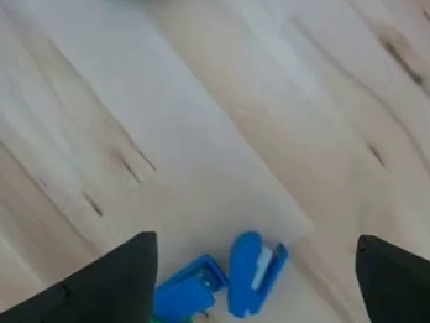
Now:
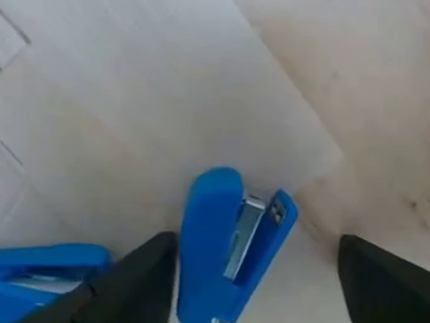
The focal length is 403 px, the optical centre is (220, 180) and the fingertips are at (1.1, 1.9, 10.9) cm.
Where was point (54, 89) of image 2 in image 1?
[168, 193]
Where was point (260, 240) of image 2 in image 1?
[270, 269]
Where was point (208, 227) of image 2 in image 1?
[244, 260]
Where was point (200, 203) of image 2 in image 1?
[239, 248]
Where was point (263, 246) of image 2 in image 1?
[271, 272]
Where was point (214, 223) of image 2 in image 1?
[247, 258]
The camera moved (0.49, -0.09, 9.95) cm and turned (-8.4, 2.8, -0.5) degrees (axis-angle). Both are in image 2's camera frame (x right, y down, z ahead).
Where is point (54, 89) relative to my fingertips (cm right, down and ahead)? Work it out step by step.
In image 1: (168, 193)
Lens distortion: small
Without the rotation = (168, 193) rotated by (8.4, -2.8, 0.5) degrees = (148, 133)
Disparity in x = 148 - 54 = 94 px
Pixels from centre = 148 - 220 = -72 px
Depth = (focal length * move right - pixels from centre * move ahead) / disparity = (403 * 0.49 - (-72) * 9.95) / 94 = (197.47 - (-716.4)) / 94 = 913.87 / 94 = 9.7 cm
Right of the camera = (x - centre x) * depth / focal length = (54 - 220) * 9.7 / 403 = -4.0 cm
Down from the camera = (y - centre y) * depth / focal length = (89 - 180) * 9.7 / 403 = -2.2 cm
Offset = (right, down, depth) - fingertips = (-4.0, -2.2, 9.7) - (1.1, 1.9, 10.9) = (-5.1, -4.1, -1.2) cm
Between the fingers? no
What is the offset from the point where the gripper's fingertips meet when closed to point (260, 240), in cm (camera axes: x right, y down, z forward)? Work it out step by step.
In image 1: (270, 269)
Lens distortion: small
Without the rotation = (270, 269) rotated by (8.4, -2.8, 0.5) degrees = (249, 209)
Disparity in y = 209 - 240 = -31 px
Pixels from centre = 209 - 180 = 29 px
Depth = (focal length * move down - pixels from centre * move ahead) / disparity = (403 * (-0.09) - 29 * 9.95) / (-31) = (-36.27 - 288.55) / (-31) = -324.82 / (-31) = 10.5 cm
Right of the camera = (x - centre x) * depth / focal length = (260 - 220) * 10.5 / 403 = 1.0 cm
Down from the camera = (y - centre y) * depth / focal length = (240 - 180) * 10.5 / 403 = 1.6 cm
Offset = (right, down, depth) - fingertips = (1.0, 1.6, 10.5) - (1.1, 1.9, 10.9) = (-0.1, -0.3, -0.4) cm
Between the fingers? yes
